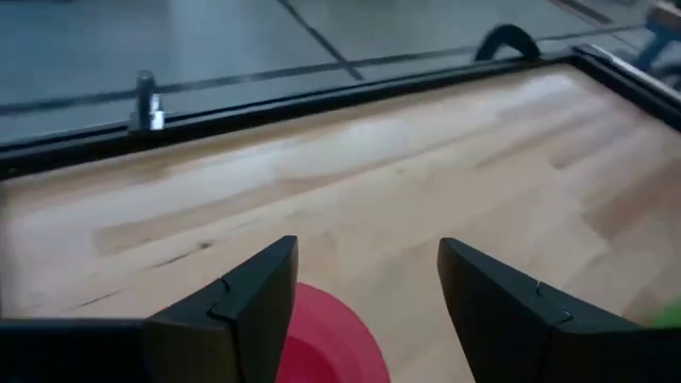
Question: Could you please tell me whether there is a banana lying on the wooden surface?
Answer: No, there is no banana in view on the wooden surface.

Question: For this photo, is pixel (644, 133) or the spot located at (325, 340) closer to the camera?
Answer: the spot located at (325, 340)

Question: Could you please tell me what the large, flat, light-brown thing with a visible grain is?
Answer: It is a wooden surface, such as a tabletop.

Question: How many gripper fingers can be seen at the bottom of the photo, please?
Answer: There are two gripper fingers at the bottom of the photo.

